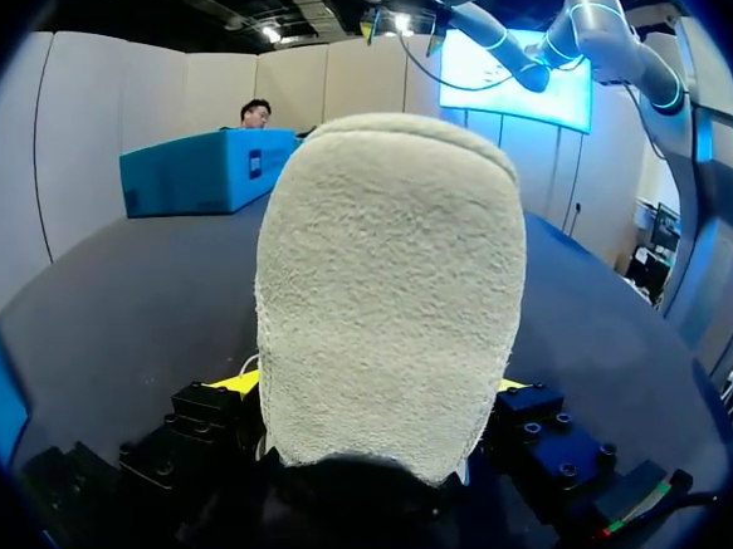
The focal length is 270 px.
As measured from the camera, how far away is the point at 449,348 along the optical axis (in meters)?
0.053

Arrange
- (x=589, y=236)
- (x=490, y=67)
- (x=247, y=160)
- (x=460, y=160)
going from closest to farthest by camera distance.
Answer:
1. (x=460, y=160)
2. (x=247, y=160)
3. (x=490, y=67)
4. (x=589, y=236)

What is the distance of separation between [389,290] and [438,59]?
2.388m

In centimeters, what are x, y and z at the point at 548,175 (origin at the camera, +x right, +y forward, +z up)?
(150.9, 171.2, 81.8)

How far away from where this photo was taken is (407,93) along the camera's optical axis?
1827 millimetres

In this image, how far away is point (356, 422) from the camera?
5.5 centimetres

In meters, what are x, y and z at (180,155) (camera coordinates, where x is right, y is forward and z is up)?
(-0.315, 0.334, 0.200)

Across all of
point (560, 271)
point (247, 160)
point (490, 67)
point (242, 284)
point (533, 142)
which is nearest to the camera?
point (242, 284)

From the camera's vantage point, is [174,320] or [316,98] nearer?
[174,320]

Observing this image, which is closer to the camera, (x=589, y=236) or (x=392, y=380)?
(x=392, y=380)

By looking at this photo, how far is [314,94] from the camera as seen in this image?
81.32 inches

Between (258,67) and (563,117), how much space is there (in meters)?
2.841

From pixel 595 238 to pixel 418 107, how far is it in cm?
204.5

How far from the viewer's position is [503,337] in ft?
0.173

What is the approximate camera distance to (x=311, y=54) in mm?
1875

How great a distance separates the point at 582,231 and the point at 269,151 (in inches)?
103.13

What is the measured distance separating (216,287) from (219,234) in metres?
0.140

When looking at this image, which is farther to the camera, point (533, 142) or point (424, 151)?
point (533, 142)

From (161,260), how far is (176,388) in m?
0.198

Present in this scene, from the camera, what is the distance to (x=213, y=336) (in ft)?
0.515

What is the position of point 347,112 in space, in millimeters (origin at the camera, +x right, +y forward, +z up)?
(-173, 2073, 1457)

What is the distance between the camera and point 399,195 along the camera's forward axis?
0.047 meters

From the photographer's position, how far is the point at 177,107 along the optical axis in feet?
5.192
